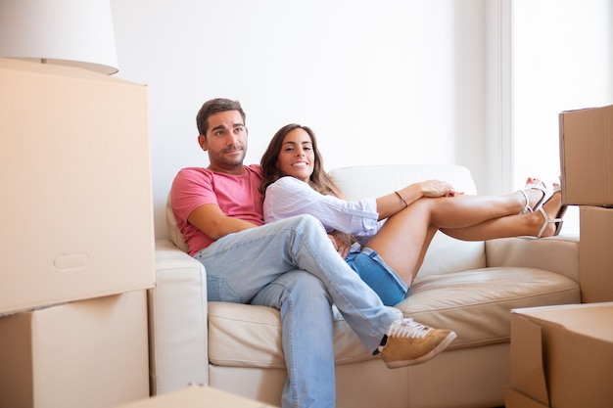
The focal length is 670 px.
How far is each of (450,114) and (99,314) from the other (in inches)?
84.8

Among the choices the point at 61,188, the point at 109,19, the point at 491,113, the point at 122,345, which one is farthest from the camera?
the point at 491,113

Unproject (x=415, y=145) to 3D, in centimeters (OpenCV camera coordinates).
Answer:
(50, -27, 305)

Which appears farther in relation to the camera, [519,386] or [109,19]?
[109,19]

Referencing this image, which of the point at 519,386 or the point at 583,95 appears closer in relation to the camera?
the point at 519,386

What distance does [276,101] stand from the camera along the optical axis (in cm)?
267

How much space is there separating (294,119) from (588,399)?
5.43 feet

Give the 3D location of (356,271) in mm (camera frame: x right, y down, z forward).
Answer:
(151, 203, 1998)

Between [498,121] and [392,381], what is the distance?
68.2 inches

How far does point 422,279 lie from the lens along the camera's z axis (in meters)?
2.33

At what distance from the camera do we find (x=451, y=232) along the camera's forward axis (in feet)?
7.73

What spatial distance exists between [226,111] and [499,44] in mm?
1553

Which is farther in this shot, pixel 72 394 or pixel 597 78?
pixel 597 78

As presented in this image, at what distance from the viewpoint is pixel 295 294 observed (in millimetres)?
1729

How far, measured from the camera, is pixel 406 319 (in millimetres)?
1740

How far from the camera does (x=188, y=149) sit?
8.14 feet

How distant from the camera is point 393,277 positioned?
1.99 m

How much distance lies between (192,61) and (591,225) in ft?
4.91

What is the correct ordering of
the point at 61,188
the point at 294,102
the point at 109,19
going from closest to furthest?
1. the point at 61,188
2. the point at 109,19
3. the point at 294,102

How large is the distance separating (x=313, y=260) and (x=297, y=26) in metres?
1.30

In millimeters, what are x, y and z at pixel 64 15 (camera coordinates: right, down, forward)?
(-681, -531, 1869)

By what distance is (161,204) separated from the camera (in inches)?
95.8

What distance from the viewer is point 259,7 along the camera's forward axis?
8.59 feet
